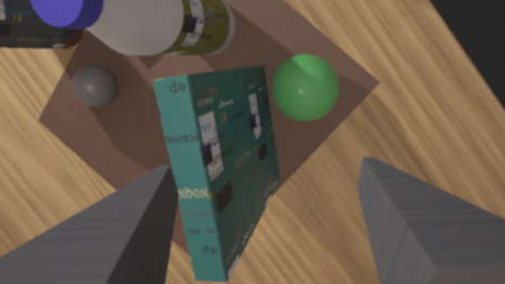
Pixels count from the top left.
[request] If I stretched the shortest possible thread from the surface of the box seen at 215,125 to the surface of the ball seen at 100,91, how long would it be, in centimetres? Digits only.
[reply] 13.3
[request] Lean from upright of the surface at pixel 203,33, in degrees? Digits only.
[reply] 0
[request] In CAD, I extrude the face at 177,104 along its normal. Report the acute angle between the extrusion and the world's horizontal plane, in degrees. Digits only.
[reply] 90
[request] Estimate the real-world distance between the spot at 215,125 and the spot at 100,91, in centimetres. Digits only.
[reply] 18.9
